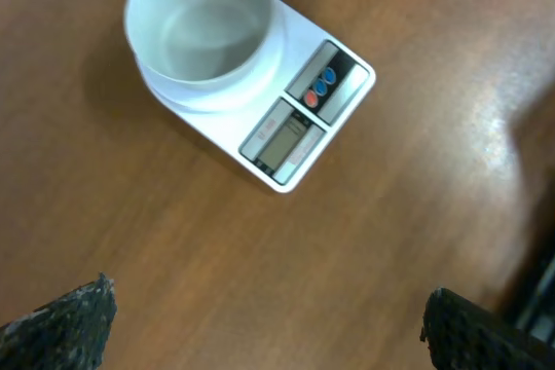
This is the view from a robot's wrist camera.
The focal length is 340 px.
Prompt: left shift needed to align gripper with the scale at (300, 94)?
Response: no

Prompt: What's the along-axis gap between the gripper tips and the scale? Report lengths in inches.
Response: about 10.0 in

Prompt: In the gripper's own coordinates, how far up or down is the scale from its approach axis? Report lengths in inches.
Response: 0.4 in up

